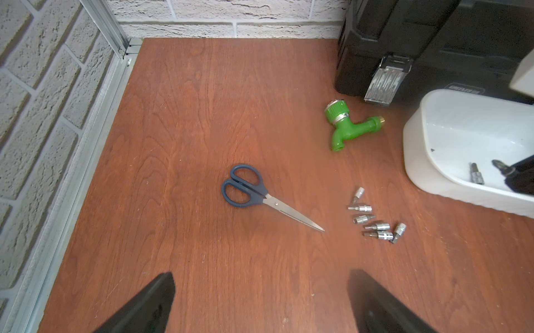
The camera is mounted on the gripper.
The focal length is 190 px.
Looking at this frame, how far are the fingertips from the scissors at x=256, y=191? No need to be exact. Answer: 8 in away.
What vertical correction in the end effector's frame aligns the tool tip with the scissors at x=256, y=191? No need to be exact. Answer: Go 3 in down.
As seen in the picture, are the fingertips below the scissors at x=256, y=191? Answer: Yes.
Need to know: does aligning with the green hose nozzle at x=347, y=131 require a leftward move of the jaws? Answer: No
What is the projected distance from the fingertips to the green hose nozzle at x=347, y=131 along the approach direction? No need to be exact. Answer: The green hose nozzle at x=347, y=131: 10 in.
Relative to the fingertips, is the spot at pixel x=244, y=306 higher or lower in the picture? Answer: In the picture, the spot at pixel x=244, y=306 appears lower than the fingertips.
